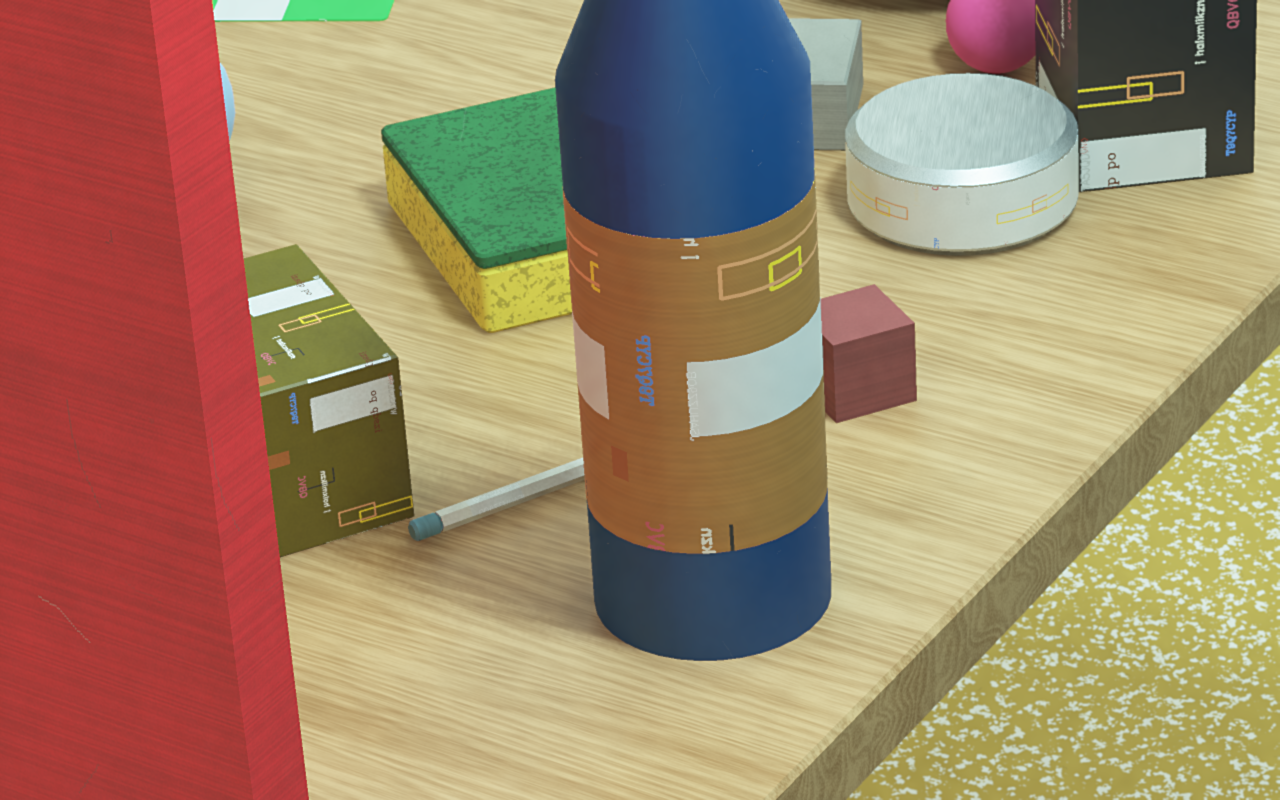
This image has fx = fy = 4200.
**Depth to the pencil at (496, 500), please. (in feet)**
4.5 feet

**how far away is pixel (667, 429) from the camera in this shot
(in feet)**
4.2 feet

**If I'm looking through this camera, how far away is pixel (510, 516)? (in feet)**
4.5 feet

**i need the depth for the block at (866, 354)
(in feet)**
4.6 feet

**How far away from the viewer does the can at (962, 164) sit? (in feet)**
4.9 feet

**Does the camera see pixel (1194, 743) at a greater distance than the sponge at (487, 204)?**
yes

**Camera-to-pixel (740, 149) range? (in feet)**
4.0 feet

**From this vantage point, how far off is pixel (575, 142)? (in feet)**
4.1 feet

